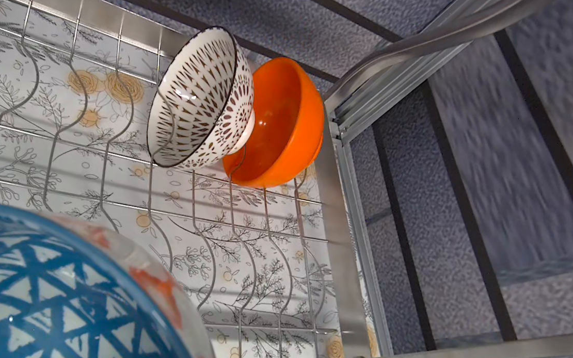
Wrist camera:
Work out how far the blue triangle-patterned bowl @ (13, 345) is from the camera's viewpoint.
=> 101 mm.
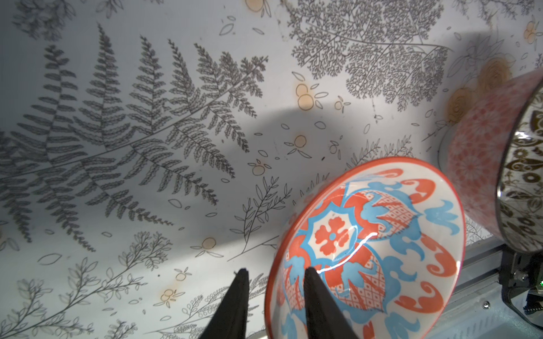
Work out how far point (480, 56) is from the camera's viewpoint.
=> 158 mm.
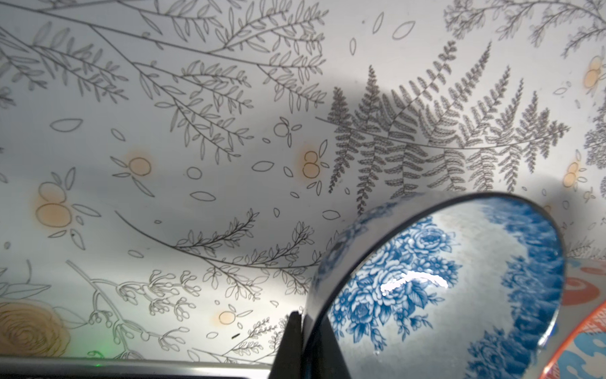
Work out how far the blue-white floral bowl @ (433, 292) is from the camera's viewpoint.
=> 120 mm.
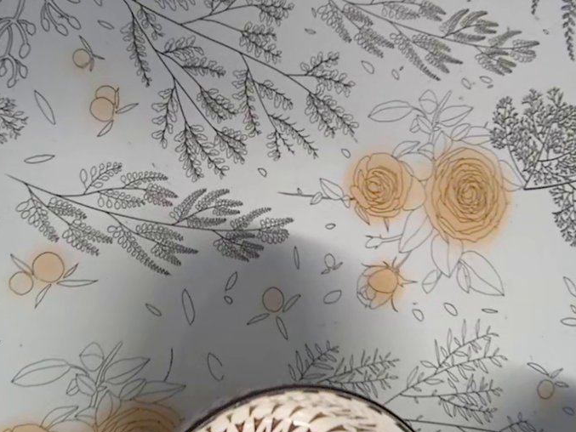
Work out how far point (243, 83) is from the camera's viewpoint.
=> 234 mm.
